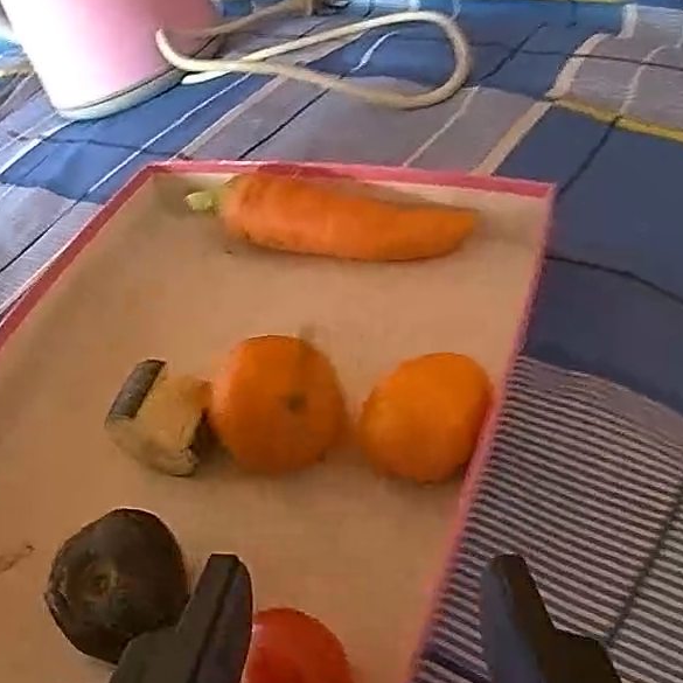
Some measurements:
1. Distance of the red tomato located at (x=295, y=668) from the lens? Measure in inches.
6.2in
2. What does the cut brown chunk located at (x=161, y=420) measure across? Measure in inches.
1.3in
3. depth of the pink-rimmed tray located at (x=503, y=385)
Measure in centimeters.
19.5cm
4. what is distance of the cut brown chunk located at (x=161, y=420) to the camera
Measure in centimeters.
21.5cm
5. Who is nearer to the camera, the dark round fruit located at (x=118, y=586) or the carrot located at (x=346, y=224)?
the dark round fruit
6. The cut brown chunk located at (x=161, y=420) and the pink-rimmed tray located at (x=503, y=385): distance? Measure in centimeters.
10.3cm
